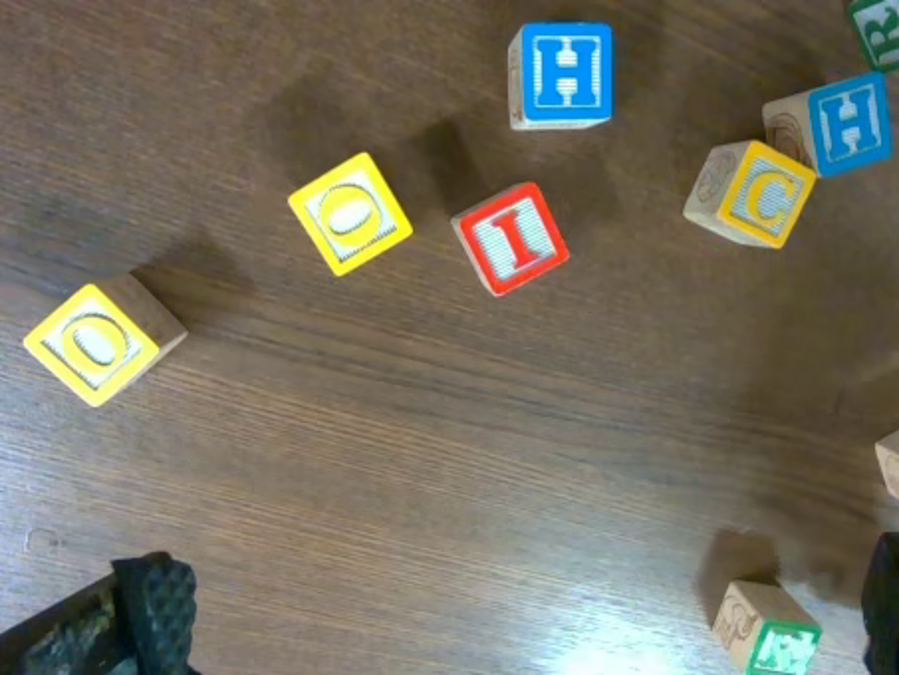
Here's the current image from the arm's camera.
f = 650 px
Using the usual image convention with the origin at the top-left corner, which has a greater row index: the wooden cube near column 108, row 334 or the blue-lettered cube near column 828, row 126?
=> The wooden cube
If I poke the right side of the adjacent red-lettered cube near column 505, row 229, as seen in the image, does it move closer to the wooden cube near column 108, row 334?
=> Yes
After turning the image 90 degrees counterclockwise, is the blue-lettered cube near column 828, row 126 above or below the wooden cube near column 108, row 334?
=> Above
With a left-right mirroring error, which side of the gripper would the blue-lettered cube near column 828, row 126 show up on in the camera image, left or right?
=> Left
